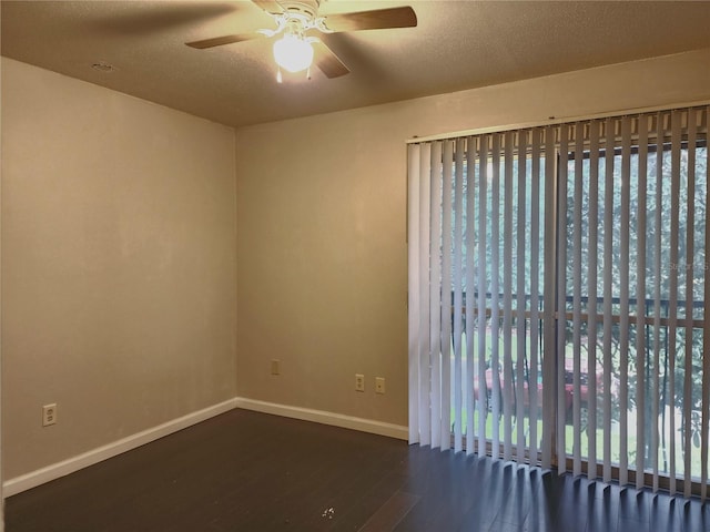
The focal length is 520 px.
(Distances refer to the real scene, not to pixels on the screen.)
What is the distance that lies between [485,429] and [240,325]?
2.16 m

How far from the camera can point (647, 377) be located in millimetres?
2844

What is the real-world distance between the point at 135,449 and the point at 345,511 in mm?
1641

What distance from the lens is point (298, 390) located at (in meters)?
4.09

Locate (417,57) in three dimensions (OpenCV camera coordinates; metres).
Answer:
(0.34, -1.13, 2.79)

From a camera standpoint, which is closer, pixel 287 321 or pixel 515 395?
pixel 515 395

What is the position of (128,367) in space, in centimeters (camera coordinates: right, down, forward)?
(-151, 68, 345)

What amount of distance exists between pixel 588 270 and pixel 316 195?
1993 millimetres

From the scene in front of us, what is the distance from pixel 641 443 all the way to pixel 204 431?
285 centimetres

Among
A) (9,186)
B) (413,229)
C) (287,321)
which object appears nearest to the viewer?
(9,186)

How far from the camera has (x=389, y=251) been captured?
366 centimetres

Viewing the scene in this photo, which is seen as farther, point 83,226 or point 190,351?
point 190,351

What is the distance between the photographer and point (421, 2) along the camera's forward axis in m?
2.21

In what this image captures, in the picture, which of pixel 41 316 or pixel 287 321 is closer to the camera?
pixel 41 316

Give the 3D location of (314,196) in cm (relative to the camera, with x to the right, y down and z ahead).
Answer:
(-31, -53, 397)

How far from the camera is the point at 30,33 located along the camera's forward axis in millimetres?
2498

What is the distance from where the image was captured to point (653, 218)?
2799 mm

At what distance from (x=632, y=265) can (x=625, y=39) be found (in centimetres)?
118

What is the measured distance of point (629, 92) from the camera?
2902 millimetres

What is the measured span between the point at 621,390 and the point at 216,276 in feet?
9.71

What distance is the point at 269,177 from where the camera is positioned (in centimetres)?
417

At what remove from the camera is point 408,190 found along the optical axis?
3523 millimetres

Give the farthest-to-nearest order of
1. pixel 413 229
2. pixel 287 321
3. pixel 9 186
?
pixel 287 321 > pixel 413 229 > pixel 9 186
